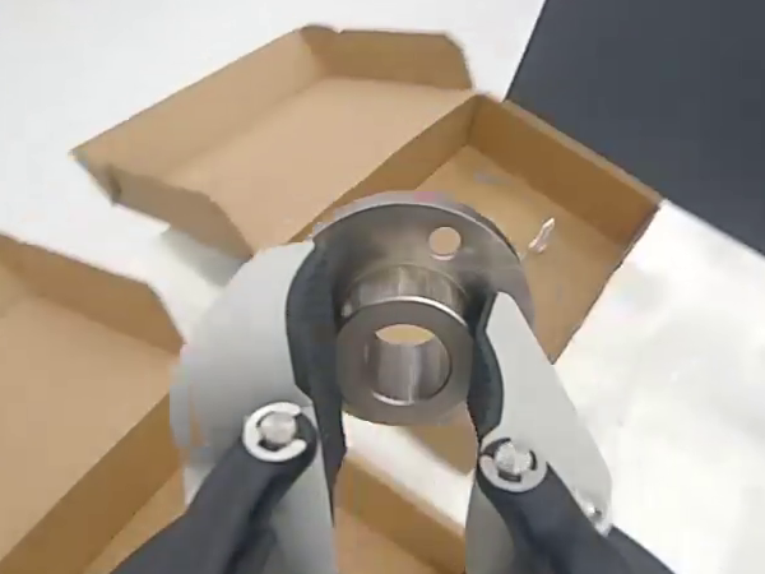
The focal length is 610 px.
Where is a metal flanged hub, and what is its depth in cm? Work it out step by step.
Pixel: (417, 268)
Opposite edges: (409, 195), (447, 414)
Size in the image = sqrt((447 - 409)^2 + (414 - 195)^2) = 222 px
True size ≈ 4.8 cm
Depth = focal length * true size / size in the image = 610 * 4.8 / 222 = 13.2 cm
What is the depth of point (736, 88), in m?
1.09
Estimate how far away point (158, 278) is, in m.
0.50
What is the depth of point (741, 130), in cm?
113.7
